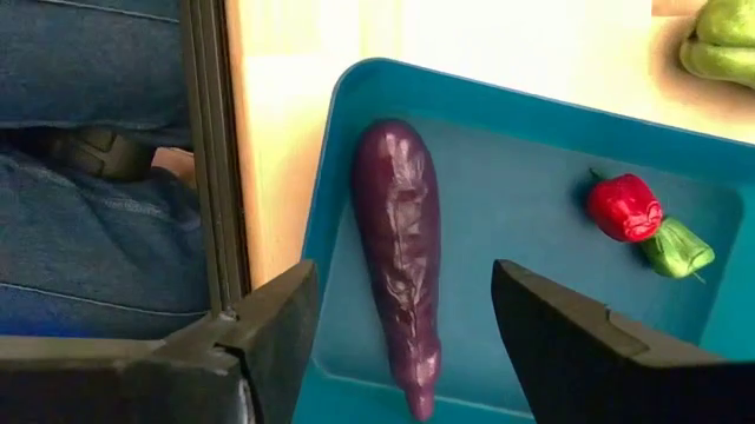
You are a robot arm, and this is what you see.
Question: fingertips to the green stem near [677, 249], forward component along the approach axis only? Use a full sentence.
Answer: The approach-axis offset between the TCP and the green stem near [677, 249] is 9.1cm.

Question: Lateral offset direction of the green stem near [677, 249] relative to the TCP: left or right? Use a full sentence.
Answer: Aligning the TCP with the green stem near [677, 249] requires a shift to the right.

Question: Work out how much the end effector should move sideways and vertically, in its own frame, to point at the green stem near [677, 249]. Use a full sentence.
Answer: The alignment correction needed for the green stem near [677, 249] in gripper coordinates is 15.3cm to the right and 3.5cm down.

